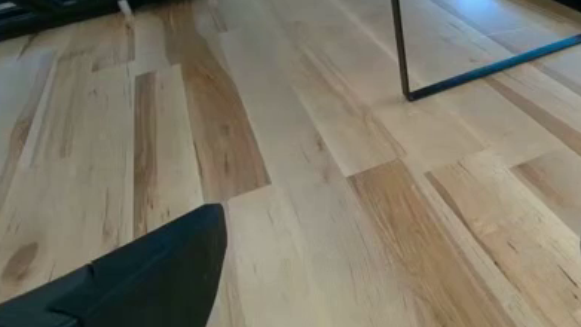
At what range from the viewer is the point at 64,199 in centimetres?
35.9

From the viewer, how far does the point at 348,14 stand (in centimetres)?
51.4

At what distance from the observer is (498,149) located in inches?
11.49

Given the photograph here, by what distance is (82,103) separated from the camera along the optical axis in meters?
0.48

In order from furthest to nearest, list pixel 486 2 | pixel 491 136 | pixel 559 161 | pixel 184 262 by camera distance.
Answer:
pixel 486 2 > pixel 491 136 > pixel 559 161 > pixel 184 262

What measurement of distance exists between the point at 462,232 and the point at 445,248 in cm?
1.5

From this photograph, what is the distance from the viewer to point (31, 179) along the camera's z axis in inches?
15.33

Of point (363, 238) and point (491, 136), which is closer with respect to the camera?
point (363, 238)

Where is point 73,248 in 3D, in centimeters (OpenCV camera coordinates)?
(-12.8, 5.1, 31.5)

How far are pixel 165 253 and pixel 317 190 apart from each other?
22.4cm

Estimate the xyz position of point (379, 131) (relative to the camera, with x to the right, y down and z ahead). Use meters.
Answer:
(0.064, -0.023, 0.336)

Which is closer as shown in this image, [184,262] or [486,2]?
[184,262]

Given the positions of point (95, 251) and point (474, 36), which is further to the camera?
point (474, 36)

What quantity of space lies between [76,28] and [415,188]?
53.0cm

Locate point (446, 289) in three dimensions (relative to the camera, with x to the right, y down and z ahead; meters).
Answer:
(0.075, 0.060, 0.224)

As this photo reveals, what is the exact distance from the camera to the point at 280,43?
1.607 ft

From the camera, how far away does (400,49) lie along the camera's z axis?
333 mm

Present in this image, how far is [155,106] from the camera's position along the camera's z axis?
44.0 cm

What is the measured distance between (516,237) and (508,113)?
0.372 ft

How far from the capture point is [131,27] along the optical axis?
61.5 cm

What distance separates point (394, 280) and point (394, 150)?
0.10 meters

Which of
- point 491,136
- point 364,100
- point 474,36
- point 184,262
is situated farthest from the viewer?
point 474,36

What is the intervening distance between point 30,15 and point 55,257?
1.559 feet
